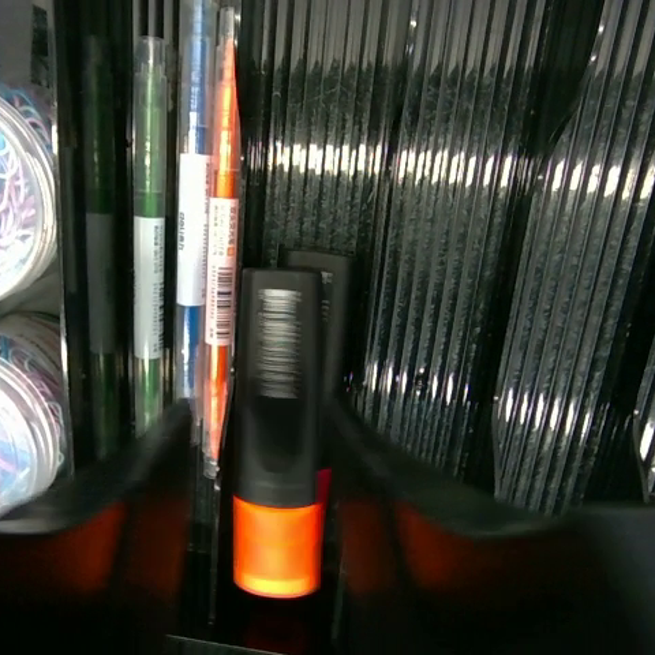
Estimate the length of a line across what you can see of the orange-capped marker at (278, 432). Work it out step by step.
True size ~ 10.5 cm
Edge pixels: (278, 270), (278, 597)
Size in the image = 597 - 270 = 327 px
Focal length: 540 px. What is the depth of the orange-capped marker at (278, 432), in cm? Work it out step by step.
Distance = focal length * true size / size in the image = 540 * 10.5 / 327 = 17.3 cm
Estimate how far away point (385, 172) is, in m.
0.163
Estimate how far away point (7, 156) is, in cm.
13.2
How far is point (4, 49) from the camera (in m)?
0.171
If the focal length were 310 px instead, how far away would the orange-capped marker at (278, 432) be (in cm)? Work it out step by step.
Distance = focal length * true size / size in the image = 310 * 10.5 / 327 = 10.0 cm
